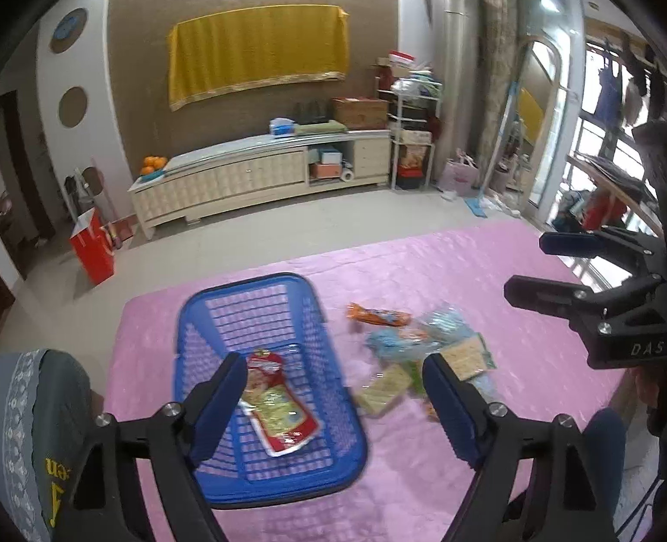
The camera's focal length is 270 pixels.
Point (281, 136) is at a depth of 146.8 centimeters.
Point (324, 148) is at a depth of 160.3 centimeters.
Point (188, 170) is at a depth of 132.0 centimeters.
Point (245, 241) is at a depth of 139.6 centimeters.
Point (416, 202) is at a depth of 171.2 centimeters.
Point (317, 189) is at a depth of 170.7 centimeters.
